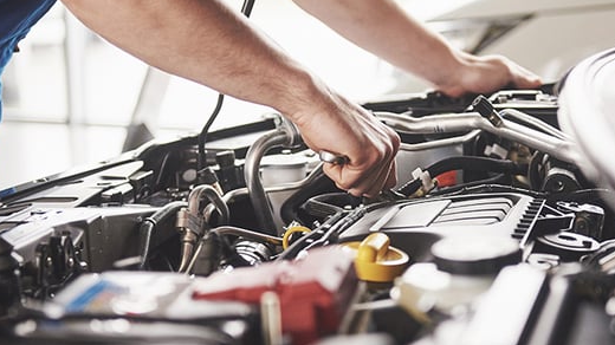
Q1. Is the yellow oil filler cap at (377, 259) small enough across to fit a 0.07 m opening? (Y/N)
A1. Y

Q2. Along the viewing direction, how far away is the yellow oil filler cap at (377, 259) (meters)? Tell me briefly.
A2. 1.072 m.

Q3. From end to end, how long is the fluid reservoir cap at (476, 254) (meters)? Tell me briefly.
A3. 0.068 m or so.

